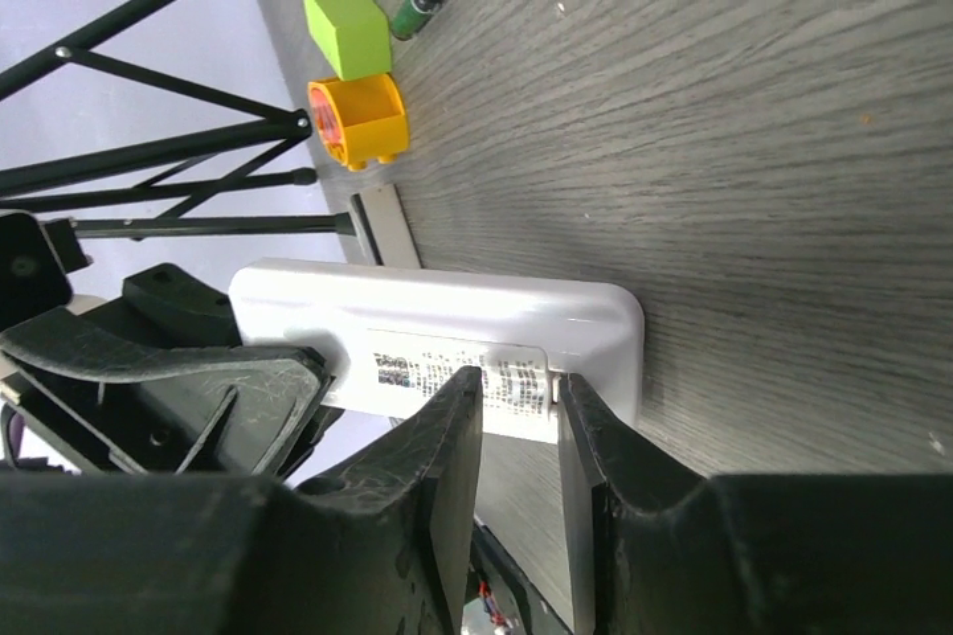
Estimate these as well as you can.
Distance of the green block from the gripper fingertips (mm)? Spell it out. one hundred eighty-three millimetres
